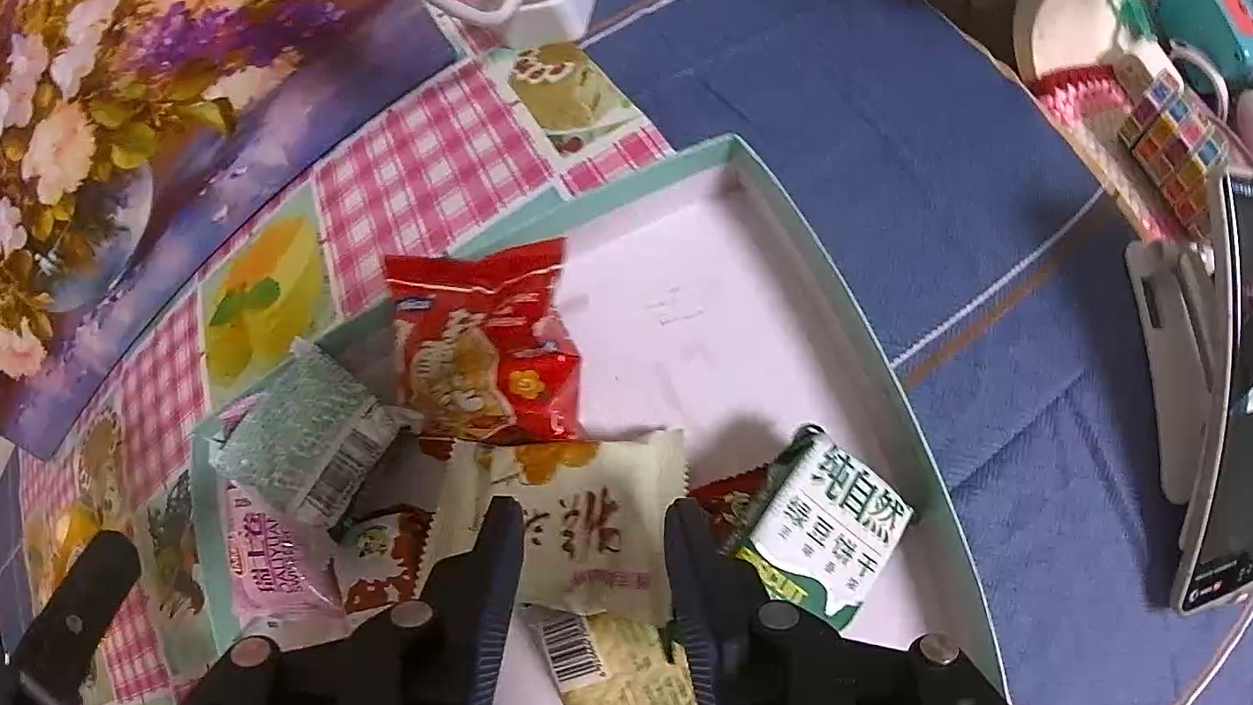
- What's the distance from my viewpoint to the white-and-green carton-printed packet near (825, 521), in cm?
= 12.8
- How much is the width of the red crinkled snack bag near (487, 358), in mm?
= 54
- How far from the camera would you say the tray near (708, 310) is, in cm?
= 19.0
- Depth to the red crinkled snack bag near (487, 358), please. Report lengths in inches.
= 6.3
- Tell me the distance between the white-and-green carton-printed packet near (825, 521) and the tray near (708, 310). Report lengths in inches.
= 3.5
